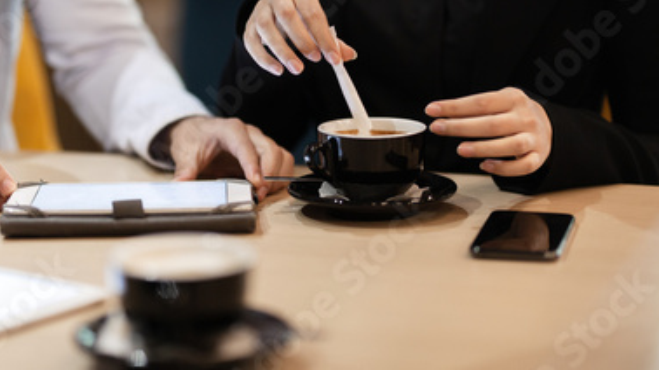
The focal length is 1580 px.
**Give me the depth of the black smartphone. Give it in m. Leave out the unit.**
1.4

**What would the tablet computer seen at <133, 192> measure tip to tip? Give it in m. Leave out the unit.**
0.2

